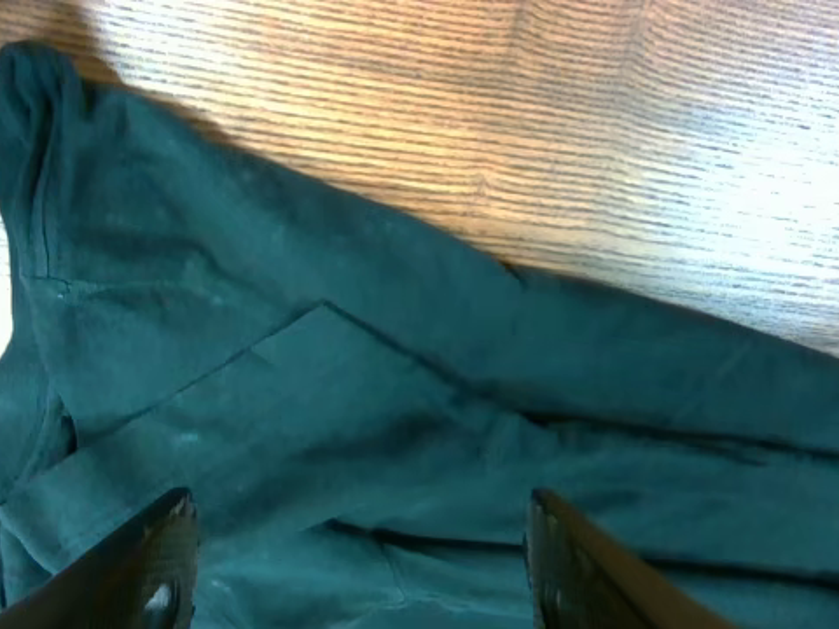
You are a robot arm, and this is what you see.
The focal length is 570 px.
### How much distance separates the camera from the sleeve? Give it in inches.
The sleeve sits about 6.1 inches away.

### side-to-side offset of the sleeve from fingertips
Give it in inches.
Looks like 3.5 inches to the left.

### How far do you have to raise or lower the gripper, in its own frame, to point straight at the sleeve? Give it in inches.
2.1 inches up relative to the gripper axis.

